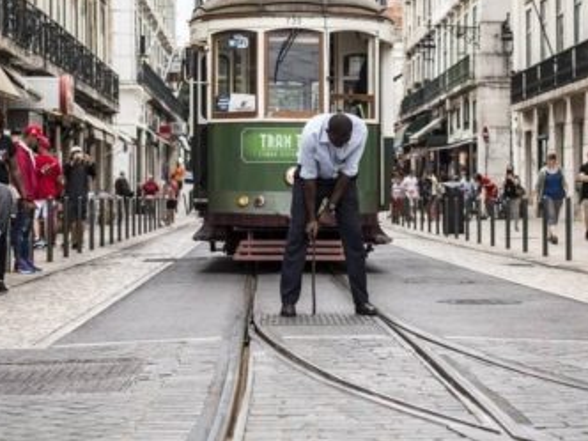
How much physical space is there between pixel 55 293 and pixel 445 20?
2033 inches

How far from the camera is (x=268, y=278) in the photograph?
580 inches

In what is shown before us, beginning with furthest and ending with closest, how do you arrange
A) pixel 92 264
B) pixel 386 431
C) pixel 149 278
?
pixel 92 264 > pixel 149 278 > pixel 386 431

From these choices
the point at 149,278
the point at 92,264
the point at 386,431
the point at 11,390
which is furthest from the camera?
the point at 92,264

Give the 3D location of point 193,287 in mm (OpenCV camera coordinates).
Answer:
(-941, 632, 13371)

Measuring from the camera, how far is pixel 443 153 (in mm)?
63773

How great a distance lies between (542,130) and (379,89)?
2993 centimetres

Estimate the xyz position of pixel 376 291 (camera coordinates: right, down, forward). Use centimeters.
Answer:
(74, 63, 1272)

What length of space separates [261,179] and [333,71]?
1590 mm

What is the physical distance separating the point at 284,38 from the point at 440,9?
5125 cm

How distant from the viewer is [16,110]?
30727 millimetres

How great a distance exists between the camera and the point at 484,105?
52.2 metres

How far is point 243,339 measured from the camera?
28.0ft

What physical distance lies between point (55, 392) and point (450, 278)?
28.0 feet

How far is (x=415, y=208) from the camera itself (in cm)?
3732

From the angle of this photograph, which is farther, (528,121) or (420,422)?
(528,121)

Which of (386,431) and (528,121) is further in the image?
(528,121)

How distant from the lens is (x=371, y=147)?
1559cm

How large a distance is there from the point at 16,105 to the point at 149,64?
30627 millimetres

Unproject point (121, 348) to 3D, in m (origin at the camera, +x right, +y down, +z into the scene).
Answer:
(-1.01, 0.74, 8.30)

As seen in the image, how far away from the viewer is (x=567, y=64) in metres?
40.0

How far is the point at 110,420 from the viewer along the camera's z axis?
5739mm

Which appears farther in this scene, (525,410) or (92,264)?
(92,264)
